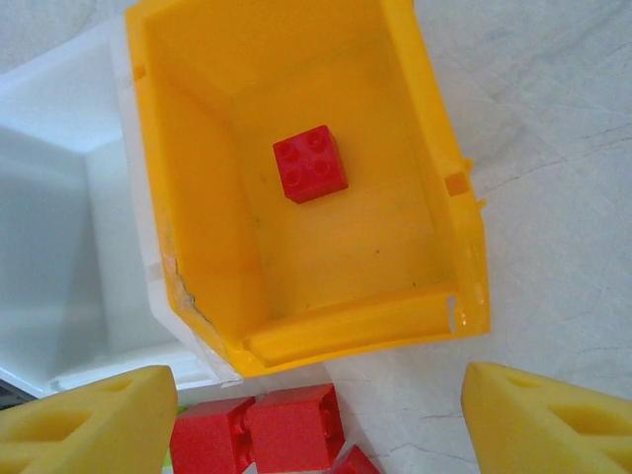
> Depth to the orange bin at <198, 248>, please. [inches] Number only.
6.7
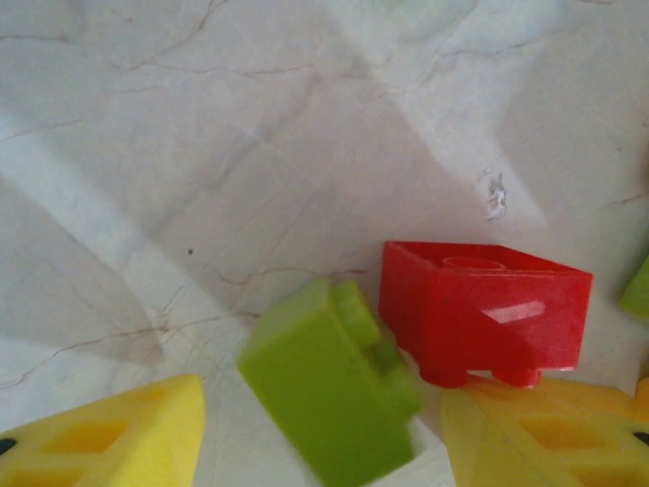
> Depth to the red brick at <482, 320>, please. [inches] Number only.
2.8
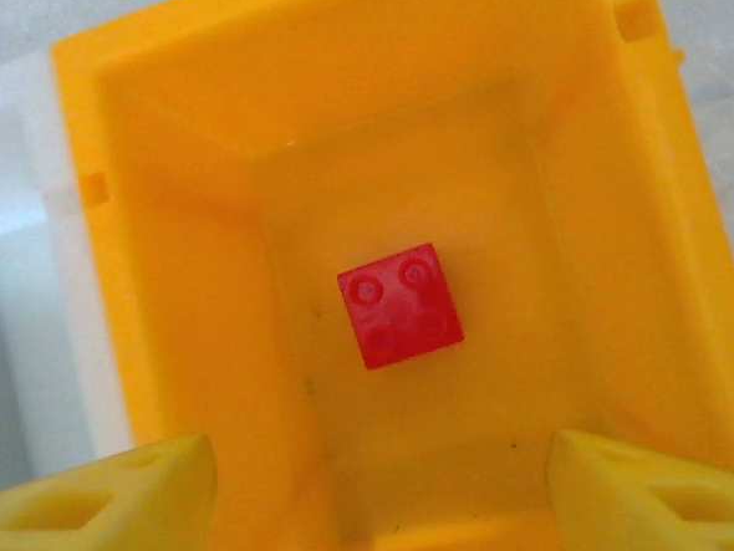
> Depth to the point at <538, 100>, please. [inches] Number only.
5.7
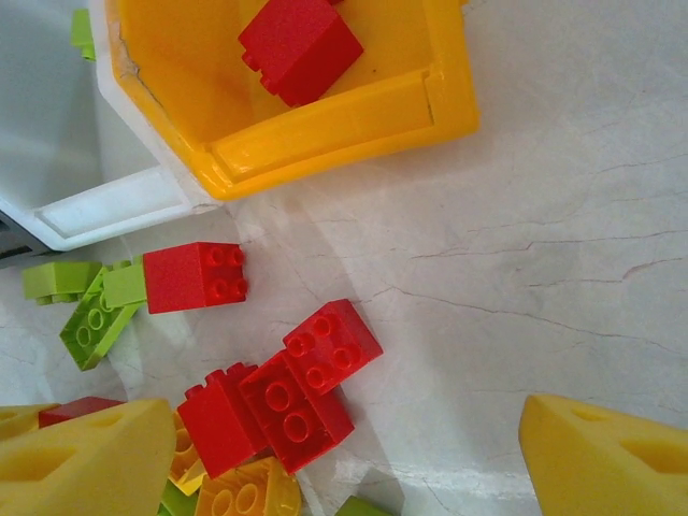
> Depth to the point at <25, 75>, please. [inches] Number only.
9.3
